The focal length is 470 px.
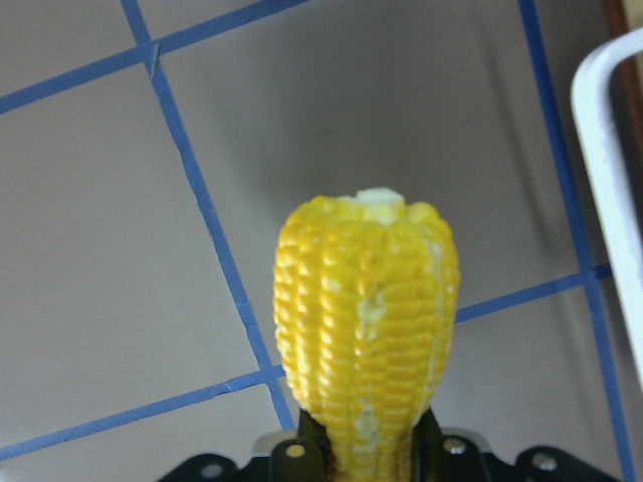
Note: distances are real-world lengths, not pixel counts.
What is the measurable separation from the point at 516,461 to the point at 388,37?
26.5cm

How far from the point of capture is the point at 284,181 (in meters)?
0.319

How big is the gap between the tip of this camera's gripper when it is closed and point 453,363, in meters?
0.205

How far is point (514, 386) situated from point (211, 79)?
307 mm

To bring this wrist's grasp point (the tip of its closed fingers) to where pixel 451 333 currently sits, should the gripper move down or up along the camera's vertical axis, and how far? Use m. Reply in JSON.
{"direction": "up", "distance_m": 0.031}

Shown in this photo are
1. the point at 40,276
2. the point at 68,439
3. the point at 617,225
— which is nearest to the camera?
the point at 617,225

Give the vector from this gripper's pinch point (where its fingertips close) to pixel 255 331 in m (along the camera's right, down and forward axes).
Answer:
(-0.062, 0.008, 0.180)

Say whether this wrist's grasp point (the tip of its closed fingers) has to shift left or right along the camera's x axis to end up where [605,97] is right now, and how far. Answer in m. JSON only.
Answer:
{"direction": "right", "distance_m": 0.090}

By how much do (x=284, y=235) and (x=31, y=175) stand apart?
0.870 ft

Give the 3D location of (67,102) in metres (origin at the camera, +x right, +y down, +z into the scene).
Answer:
(-0.170, -0.093, 0.308)

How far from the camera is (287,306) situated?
0.439 ft

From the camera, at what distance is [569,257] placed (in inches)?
12.93

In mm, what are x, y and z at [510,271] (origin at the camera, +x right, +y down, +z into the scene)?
(132, 20, 331)

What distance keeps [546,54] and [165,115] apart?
9.95 inches

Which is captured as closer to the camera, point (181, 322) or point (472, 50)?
point (472, 50)

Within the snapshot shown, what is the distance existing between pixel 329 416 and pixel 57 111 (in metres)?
0.285

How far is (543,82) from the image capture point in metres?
0.305

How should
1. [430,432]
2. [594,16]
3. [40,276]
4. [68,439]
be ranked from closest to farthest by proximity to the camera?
[430,432], [594,16], [40,276], [68,439]

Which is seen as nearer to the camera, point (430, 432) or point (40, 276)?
point (430, 432)

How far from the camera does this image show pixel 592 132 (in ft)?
0.576

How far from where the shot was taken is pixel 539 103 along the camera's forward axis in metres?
0.308

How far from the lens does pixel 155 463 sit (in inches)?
14.20

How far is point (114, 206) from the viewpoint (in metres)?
0.322

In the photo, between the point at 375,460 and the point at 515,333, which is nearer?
the point at 375,460

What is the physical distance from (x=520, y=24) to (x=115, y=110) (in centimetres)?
27.0

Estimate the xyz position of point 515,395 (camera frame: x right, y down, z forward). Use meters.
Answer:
(0.144, 0.114, 0.350)

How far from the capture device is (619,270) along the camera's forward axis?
7.59 inches
